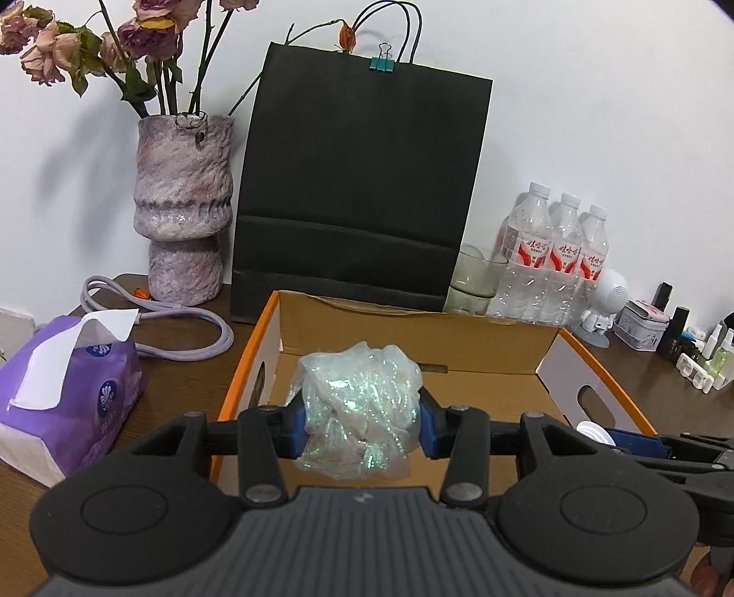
I'd like to know how much farther pixel (640, 402) is than the crumpled iridescent plastic bag at (360, 409) from where the camera is.
Answer: 24.0 cm
Need depth of pixel (479, 239) from the camera.
Answer: 50.7 cm
How far off is pixel (571, 161) from whoever took this picture?
Answer: 44.6 cm
What's the camera's distance to pixel (88, 445)?
Answer: 16.1 cm
Tell me which of pixel (563, 516) and pixel (419, 111) sits nearer to the lens.
Answer: pixel (563, 516)
Next, the distance between the crumpled iridescent plastic bag at (360, 409) and pixel (563, 516).
Answer: 8.9 cm
Work out how far pixel (88, 445) is from pixel (640, 402).
Answer: 62.7 cm
